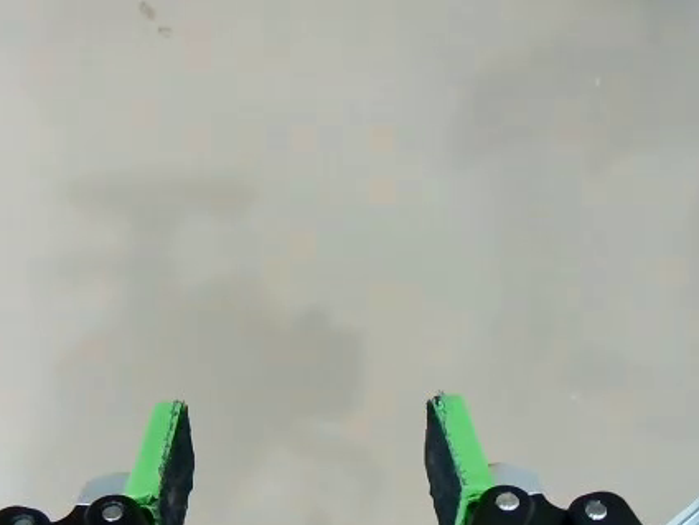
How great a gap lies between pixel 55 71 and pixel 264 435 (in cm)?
20.8

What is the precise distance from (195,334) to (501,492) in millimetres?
204

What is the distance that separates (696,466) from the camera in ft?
1.07

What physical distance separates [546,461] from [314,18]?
0.26 meters

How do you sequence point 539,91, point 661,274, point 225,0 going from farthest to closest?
1. point 661,274
2. point 539,91
3. point 225,0

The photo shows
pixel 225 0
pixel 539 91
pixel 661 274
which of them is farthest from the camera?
pixel 661 274

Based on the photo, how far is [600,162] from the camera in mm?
288

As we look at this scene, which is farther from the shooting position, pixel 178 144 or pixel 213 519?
pixel 213 519

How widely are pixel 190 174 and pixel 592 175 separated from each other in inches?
7.87

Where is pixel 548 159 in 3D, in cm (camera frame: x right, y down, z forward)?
(10.0, -5.1, 28.5)

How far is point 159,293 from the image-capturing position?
275 millimetres

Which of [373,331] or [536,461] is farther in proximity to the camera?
[536,461]

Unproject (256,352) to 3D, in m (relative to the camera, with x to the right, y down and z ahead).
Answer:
(-0.045, 0.044, 0.285)

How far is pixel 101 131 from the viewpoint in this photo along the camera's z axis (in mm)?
261

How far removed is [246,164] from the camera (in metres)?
0.27

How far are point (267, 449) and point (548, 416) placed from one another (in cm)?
15.1

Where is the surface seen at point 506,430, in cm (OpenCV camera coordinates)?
(8.6, 8.9, 30.5)

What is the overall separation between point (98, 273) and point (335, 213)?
11.8cm

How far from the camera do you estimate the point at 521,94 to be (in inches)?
10.99

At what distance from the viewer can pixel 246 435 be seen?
0.29m

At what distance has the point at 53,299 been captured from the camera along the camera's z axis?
270 millimetres

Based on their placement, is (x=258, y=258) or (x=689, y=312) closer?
(x=258, y=258)

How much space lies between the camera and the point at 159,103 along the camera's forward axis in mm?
262
